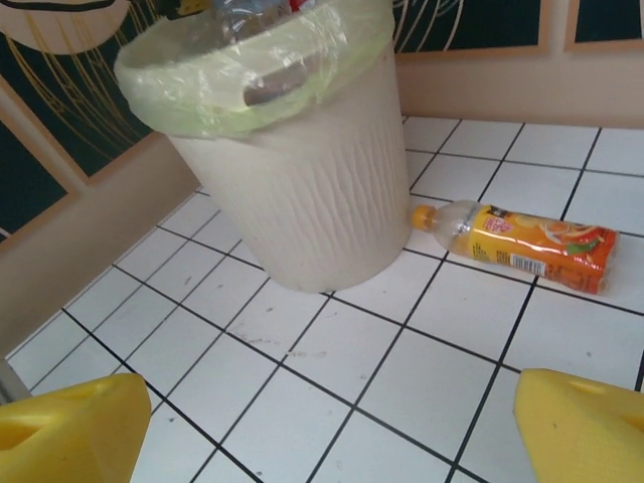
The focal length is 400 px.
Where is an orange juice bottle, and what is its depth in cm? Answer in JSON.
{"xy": [569, 254], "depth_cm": 35.9}
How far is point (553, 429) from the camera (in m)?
0.078
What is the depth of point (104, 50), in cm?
66.2
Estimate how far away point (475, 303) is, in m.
0.416
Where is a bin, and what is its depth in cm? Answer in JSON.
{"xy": [303, 165], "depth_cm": 34.6}
